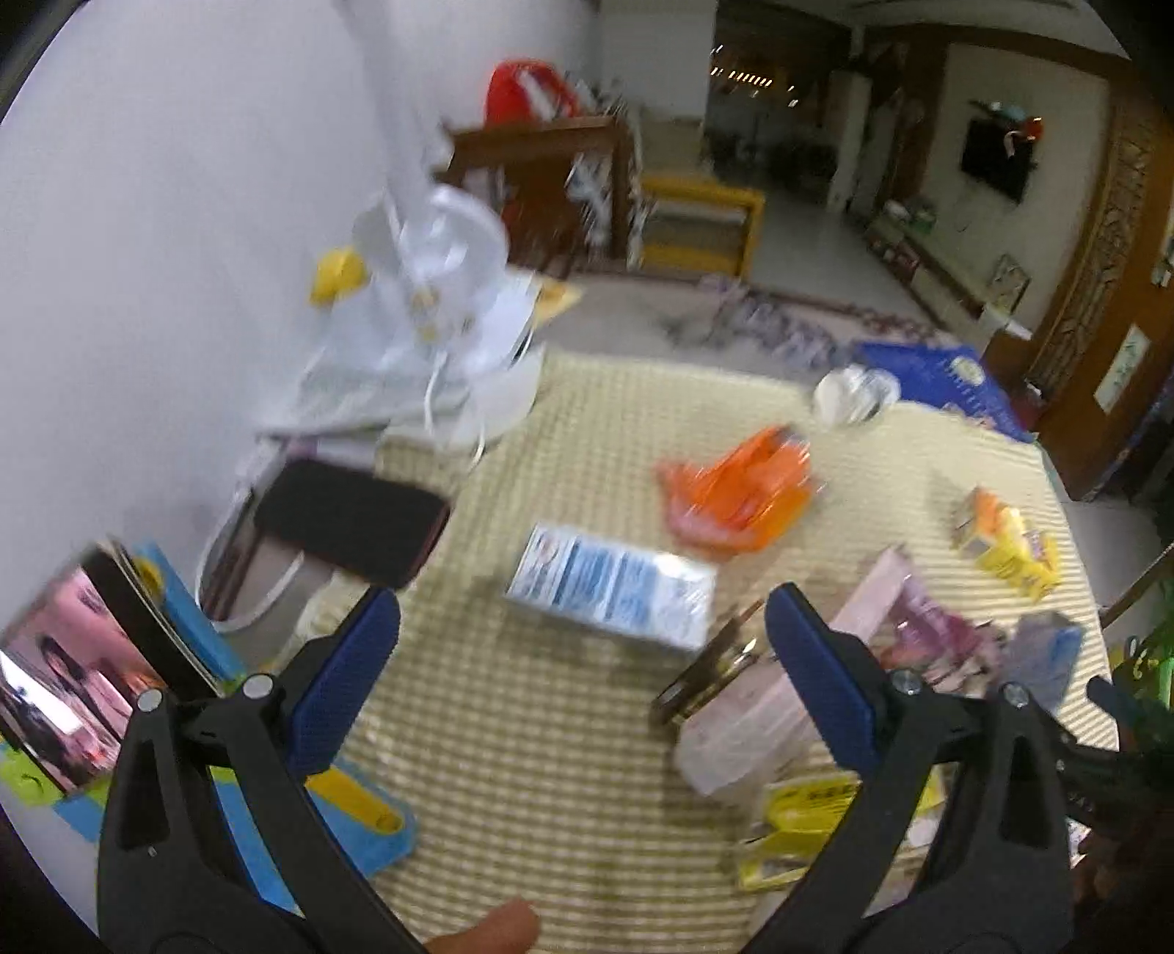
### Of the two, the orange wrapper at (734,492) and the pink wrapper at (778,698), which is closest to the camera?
pink wrapper

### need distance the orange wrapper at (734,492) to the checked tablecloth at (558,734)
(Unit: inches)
7.4

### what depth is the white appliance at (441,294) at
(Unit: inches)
12.6

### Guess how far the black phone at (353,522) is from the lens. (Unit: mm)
297

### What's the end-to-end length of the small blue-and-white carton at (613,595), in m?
0.113

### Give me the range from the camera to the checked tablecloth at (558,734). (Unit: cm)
21.9

